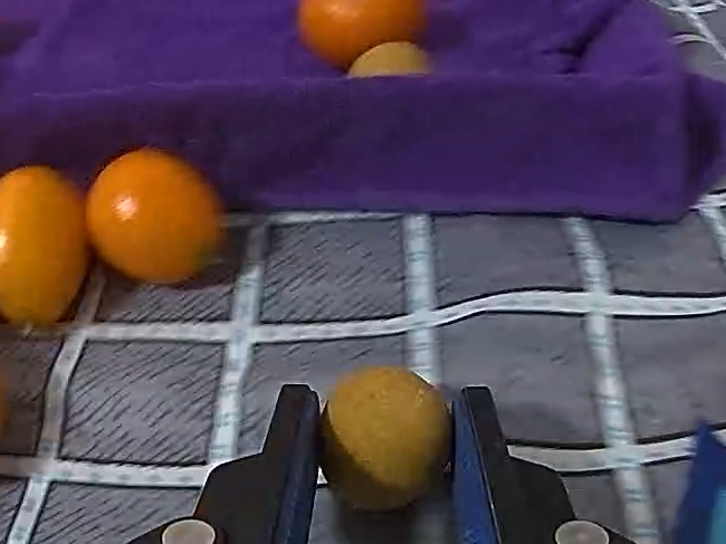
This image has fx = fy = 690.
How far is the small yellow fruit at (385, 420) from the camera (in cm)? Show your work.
Physical span ≈ 2.5 cm
Endpoints: (385, 365), (385, 511)
Span in pixels = 511 - 365 = 146 px
Distance = focal length · physical span / span in pixels = 690 · 2.5 / 146 = 11.8 cm
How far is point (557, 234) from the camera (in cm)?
17.4
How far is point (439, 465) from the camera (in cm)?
11.3
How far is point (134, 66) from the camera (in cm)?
23.5
